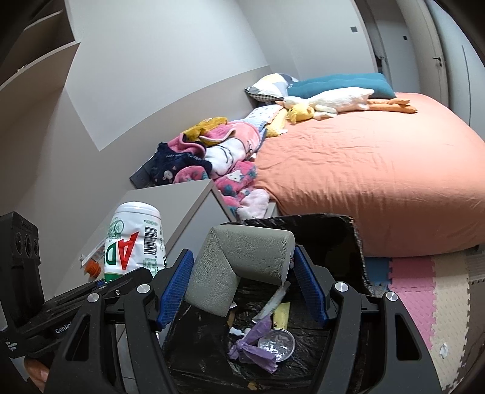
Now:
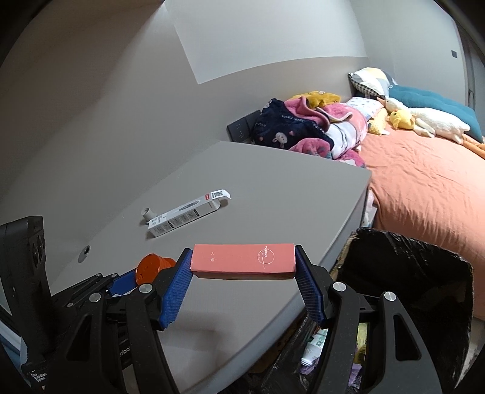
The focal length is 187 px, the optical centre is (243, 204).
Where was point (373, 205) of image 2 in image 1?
[270, 201]
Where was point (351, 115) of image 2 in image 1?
[234, 131]
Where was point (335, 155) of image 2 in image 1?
[221, 172]
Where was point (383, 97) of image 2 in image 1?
[282, 98]
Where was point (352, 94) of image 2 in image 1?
[253, 106]
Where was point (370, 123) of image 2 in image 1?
[267, 128]
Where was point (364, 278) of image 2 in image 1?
hidden
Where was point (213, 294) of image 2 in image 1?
hidden
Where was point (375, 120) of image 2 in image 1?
[271, 124]
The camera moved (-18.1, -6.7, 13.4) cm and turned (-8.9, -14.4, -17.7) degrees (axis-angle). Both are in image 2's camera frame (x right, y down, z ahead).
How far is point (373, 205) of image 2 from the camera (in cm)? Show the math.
Match in image 1: (270, 201)
Lens distortion: too large to triangulate
Estimated depth ≈ 59.0 cm
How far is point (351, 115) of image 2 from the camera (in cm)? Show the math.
Match in image 1: (234, 131)
Lens distortion: too large to triangulate
Estimated depth ≈ 66.7 cm
